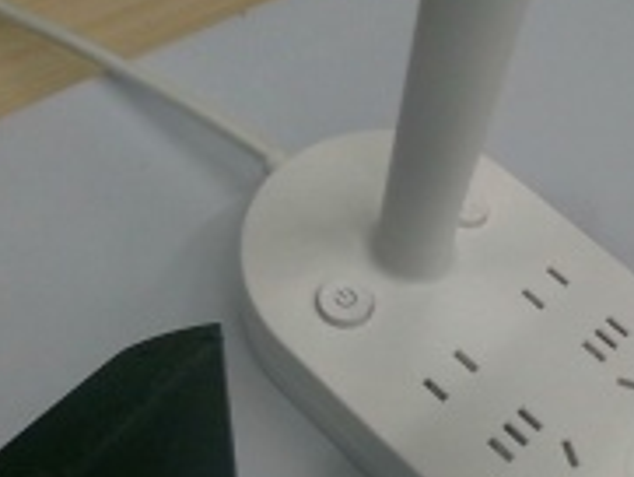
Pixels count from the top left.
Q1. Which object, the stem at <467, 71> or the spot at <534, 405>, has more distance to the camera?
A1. spot at <534, 405>

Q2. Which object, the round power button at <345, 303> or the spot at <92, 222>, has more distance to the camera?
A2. spot at <92, 222>

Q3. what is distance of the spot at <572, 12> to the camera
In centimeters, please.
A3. 35

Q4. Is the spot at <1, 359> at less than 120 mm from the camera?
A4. Nope.

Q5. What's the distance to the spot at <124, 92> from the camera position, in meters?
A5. 0.30

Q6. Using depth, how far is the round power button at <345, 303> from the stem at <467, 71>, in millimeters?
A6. 79

